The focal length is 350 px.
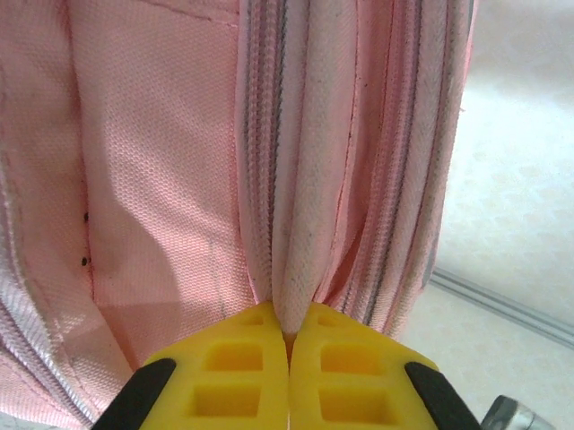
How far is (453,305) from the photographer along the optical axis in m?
0.818

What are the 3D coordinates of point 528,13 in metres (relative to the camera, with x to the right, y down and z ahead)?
(0.282, -0.232, 0.404)

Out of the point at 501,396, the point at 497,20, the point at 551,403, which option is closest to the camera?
the point at 501,396

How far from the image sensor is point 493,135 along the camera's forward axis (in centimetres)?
53.0

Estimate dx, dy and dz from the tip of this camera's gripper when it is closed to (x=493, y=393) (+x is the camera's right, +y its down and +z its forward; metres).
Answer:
(0.415, 0.331, 0.599)

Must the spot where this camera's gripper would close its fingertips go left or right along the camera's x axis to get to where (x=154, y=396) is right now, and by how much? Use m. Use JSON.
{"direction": "left", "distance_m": 0.021}

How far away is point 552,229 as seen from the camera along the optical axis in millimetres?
578

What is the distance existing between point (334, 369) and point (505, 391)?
2.699 ft

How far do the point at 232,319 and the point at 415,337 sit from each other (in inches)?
31.96

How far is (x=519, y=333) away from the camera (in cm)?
75.5

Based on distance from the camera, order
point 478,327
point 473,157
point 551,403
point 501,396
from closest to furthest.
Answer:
point 501,396 → point 473,157 → point 551,403 → point 478,327

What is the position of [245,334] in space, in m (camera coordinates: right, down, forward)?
(-0.008, 0.025, 0.073)

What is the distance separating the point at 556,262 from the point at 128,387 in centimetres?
76.0

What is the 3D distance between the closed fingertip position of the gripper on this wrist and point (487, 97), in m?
0.530

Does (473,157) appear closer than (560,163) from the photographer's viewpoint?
No

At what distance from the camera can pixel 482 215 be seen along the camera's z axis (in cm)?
64.8

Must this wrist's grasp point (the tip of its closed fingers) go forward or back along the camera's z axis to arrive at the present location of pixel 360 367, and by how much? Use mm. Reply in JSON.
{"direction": "back", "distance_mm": 25}

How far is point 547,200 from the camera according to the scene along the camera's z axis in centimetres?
54.8

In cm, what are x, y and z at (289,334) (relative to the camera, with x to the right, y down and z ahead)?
(0.1, 2.5, 7.3)

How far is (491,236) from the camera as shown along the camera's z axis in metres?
0.674

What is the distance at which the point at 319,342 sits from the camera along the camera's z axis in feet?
0.230

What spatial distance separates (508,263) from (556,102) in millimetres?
359

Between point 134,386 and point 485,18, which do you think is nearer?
point 134,386

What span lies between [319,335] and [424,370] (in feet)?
0.069

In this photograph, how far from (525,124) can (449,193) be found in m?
0.195

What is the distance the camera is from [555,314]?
2.330 ft

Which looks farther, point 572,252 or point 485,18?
point 572,252
